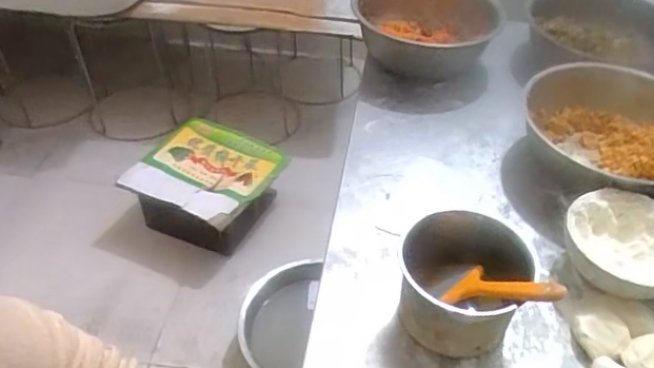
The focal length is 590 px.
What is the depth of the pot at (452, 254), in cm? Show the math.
Edges: (467, 209), (467, 357)
Actual span: about 14.8 cm
Apparent span = 357 - 209 = 148 px
Distance = focal length * actual span / apparent span = 590 * 14.8 / 148 = 59.0 cm
